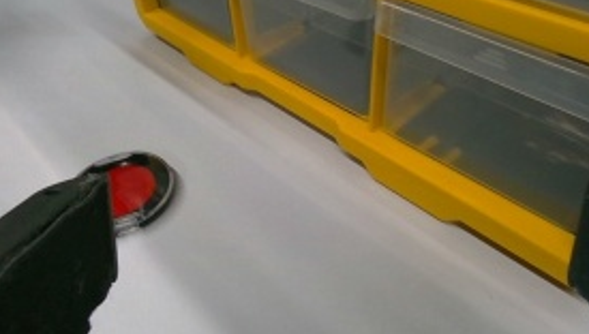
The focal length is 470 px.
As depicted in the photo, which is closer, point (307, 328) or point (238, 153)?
point (307, 328)

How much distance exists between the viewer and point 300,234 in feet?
0.807

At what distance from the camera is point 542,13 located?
0.164m

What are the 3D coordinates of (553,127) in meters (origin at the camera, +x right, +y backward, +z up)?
(0.105, -0.188, 0.016)

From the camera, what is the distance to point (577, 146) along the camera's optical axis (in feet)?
0.603

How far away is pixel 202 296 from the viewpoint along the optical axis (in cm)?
22.4

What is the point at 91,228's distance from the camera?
3.14 inches

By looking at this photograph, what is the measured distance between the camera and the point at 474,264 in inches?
8.88

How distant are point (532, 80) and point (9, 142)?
0.321m

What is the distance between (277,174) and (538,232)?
0.463 ft

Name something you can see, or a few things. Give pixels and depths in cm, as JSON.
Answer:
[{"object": "disc", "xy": [131, 189], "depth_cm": 26.9}, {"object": "organizer", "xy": [399, 163], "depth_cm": 24.9}]

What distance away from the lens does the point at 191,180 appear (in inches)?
11.04

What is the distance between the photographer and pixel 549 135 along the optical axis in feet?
0.628

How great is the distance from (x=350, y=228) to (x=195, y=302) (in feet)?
0.283

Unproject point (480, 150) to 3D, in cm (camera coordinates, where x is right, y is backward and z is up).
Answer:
(8.9, -22.2, 0.8)

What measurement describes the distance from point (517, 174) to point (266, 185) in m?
0.133

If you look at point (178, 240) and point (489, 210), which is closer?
point (489, 210)

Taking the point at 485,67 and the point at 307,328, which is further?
the point at 307,328
